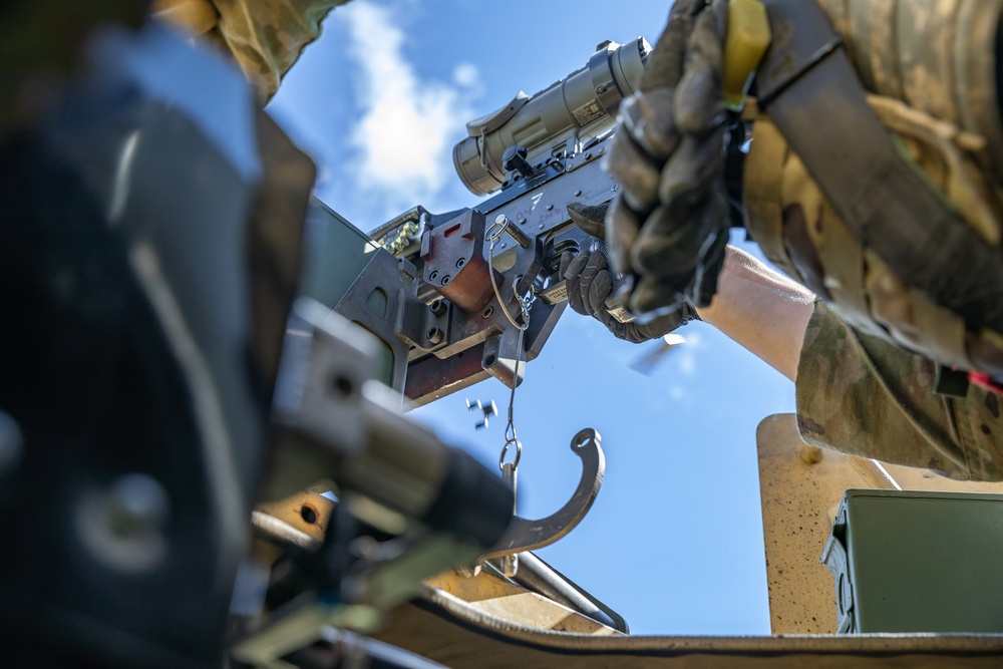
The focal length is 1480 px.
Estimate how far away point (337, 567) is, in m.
0.59
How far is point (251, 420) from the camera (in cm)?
57.4
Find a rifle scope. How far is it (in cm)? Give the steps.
Pixel: (551, 115)
Opposite edges: (458, 174), (649, 51)
Span in the image = √((649 - 458)² + (174 - 51)²) = 227 px
Actual span ≈ 22.7 cm
Depth = focal length × actual span / span in the image = 1480 × 22.7 / 227 = 148.0 cm
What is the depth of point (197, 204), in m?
0.57
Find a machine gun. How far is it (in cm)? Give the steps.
Pixel: (485, 242)
Opposite edges: (383, 356), (645, 40)
Span in the image = √((645 - 383)² + (356 - 40)²) = 410 px
Actual span ≈ 37.1 cm
Depth = focal length × actual span / span in the image = 1480 × 37.1 / 410 = 133.9 cm
